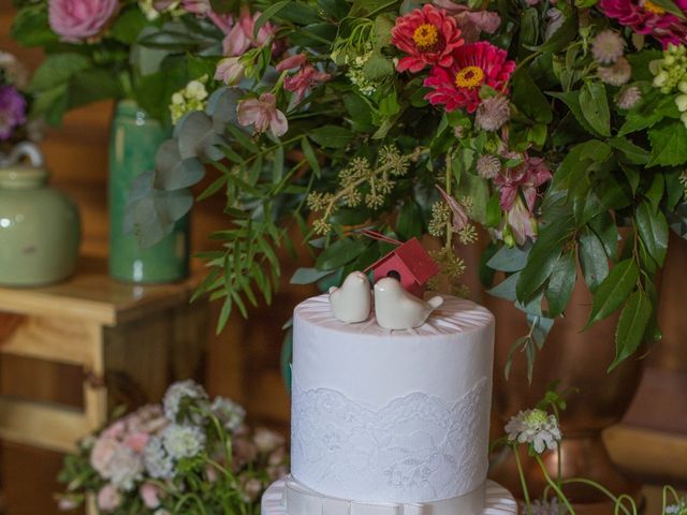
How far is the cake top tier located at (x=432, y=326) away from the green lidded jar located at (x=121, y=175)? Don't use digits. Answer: two feet
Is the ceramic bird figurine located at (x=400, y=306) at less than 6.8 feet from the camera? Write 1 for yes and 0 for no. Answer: 1
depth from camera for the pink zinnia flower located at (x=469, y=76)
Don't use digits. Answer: four feet
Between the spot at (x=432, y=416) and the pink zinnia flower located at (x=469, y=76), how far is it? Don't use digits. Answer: one foot
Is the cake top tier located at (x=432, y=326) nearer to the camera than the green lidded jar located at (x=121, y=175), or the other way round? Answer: the cake top tier
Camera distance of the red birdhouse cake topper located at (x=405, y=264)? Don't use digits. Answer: four feet
